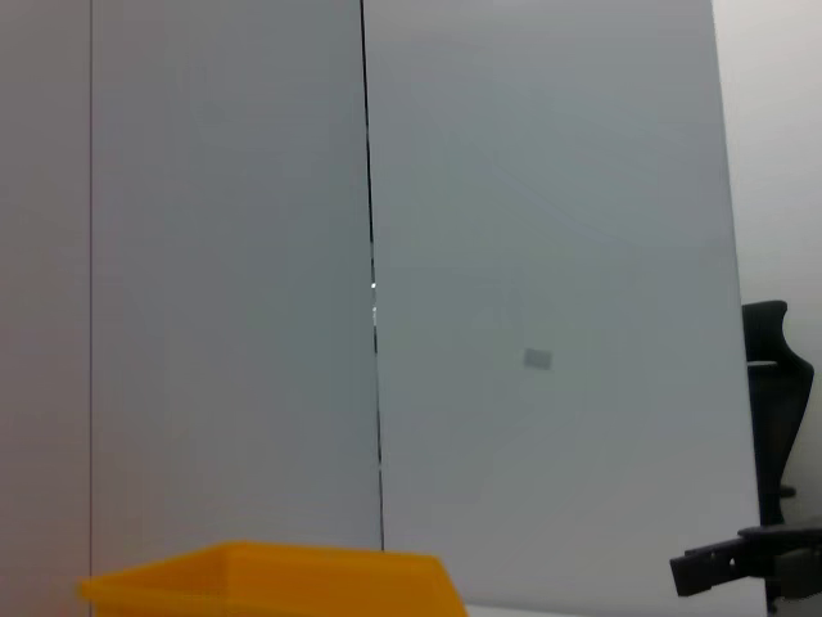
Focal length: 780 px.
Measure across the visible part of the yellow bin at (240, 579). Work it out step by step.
Real size: about 22.6 cm
Edge pixels: (91, 579), (448, 579)
Apparent size = 448 - 91 = 357 px
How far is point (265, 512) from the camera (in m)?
0.74
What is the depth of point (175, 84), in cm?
69.2
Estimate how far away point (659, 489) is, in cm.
79.3
